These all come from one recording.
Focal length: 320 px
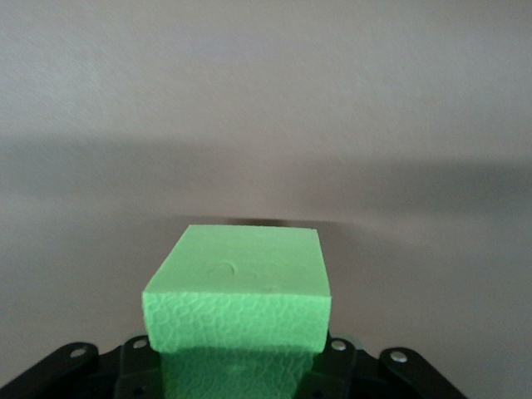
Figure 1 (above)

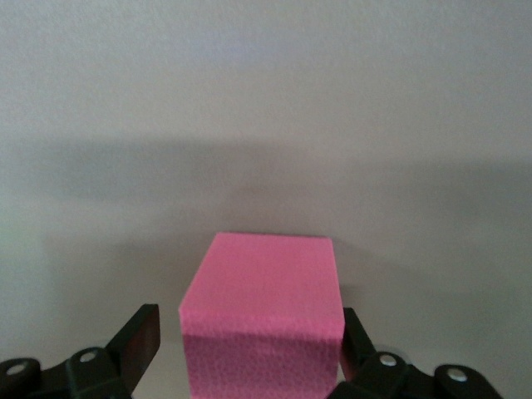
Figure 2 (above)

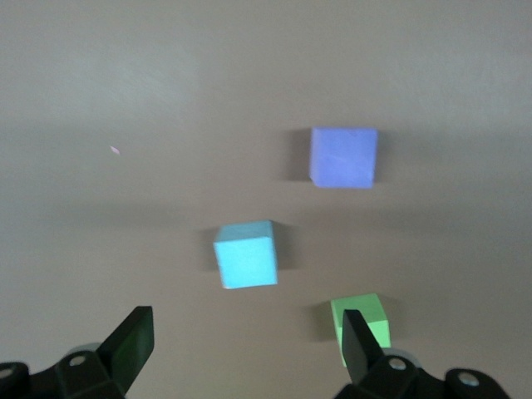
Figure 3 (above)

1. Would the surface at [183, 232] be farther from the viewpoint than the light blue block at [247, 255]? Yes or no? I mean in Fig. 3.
Yes.
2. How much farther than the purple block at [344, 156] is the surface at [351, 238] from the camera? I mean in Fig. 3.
Estimated 0.087 metres.
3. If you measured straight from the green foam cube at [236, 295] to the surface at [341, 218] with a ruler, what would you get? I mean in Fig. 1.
That's roughly 0.104 metres.
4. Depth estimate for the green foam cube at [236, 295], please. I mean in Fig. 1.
Estimated at 0.098 metres.
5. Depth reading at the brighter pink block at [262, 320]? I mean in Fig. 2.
The depth is 0.115 metres.
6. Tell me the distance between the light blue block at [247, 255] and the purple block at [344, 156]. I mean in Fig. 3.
I get 0.151 metres.
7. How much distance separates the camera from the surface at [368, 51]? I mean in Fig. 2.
0.138 metres.
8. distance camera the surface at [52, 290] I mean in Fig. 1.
It's 0.192 metres away.
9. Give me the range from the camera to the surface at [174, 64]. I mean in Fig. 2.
About 0.146 metres from the camera.
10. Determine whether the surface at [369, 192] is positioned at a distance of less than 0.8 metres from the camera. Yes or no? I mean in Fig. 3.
Yes.
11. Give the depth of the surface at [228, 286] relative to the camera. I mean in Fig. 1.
The camera is 0.101 metres from the surface at [228, 286].
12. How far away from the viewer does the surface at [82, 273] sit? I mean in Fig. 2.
Roughly 0.193 metres from the viewpoint.
